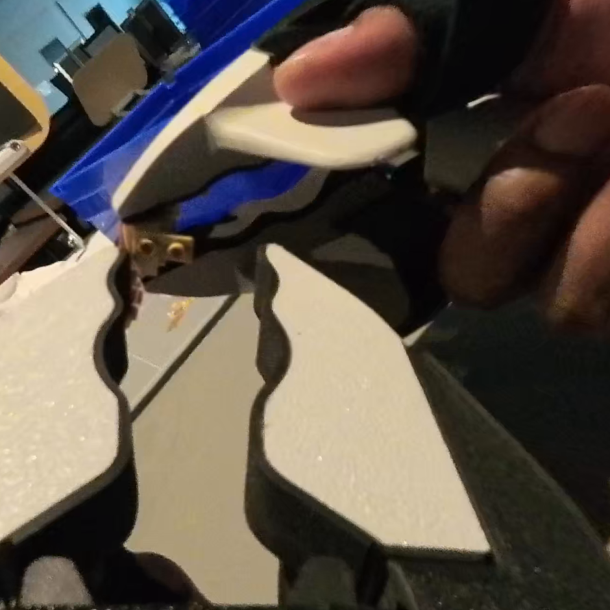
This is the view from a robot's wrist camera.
Tell me if the surface at (x=395, y=564) is nearer to the camera than 3.8 centimetres. True or false?
False.
Tell me if the surface at (x=165, y=103) is nearer to the camera than 30 centimetres. True or false?
False.
Tell me if the surface at (x=356, y=590) is nearer to the camera than 3.6 centimetres. True or false?
False.
Tell me if the surface at (x=260, y=483) is nearer to the camera than 3.1 centimetres. True or false?
False.
